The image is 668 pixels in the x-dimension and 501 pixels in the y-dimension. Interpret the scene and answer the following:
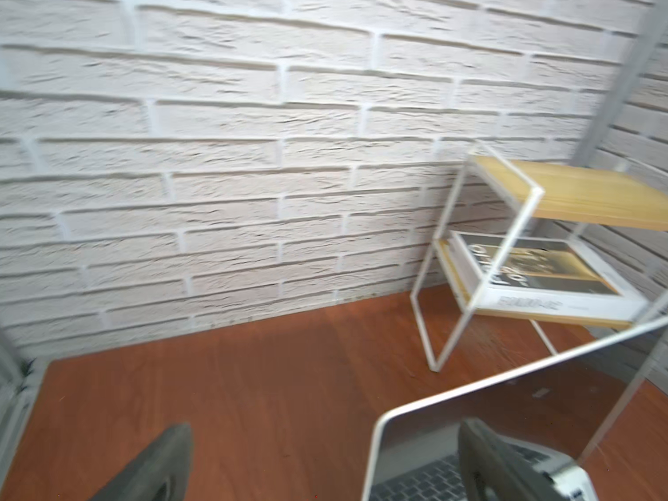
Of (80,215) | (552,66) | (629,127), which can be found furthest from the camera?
(629,127)

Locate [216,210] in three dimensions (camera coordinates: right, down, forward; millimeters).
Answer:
(-202, -63, 511)

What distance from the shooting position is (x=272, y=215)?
550 millimetres

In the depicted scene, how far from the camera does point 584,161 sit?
73.5cm

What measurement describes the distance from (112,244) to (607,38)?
0.939 meters

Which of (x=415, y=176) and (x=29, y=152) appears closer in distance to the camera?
(x=29, y=152)

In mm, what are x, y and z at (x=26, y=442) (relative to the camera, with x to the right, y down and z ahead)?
(-439, 256, 404)

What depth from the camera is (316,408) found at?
0.494 m

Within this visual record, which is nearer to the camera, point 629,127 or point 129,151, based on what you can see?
point 129,151

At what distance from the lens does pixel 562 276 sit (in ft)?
1.666

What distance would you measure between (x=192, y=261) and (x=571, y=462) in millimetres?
620

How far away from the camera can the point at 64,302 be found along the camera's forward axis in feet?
1.628

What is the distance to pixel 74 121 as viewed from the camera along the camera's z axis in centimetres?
38.7

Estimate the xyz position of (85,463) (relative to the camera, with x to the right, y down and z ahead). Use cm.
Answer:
(-34.4, 27.5, 39.3)

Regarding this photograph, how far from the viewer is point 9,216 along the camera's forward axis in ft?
1.362

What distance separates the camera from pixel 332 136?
1.673 ft

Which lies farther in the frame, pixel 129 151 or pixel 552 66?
pixel 552 66

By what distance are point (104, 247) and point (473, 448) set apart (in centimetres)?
57.3

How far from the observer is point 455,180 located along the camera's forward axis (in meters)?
0.643

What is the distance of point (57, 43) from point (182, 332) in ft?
1.512

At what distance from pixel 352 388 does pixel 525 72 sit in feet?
2.033

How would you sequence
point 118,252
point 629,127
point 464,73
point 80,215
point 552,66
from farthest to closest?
point 629,127 > point 552,66 > point 464,73 > point 118,252 > point 80,215

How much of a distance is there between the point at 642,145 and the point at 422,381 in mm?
683
